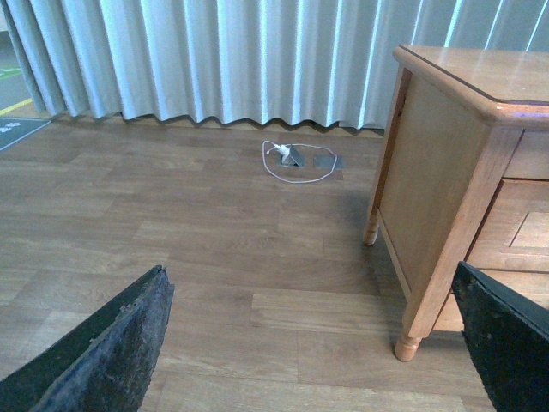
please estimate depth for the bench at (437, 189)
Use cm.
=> I'd say 53.1 centimeters.
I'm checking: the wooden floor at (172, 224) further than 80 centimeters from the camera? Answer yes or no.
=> Yes.
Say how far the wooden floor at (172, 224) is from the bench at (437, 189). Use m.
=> I get 0.768 meters.
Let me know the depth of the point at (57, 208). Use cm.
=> Depth: 109.6 centimeters.
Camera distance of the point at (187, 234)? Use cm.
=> The camera is 100.9 centimeters from the point at (187, 234).
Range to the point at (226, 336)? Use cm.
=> Close to 71.9 centimeters.
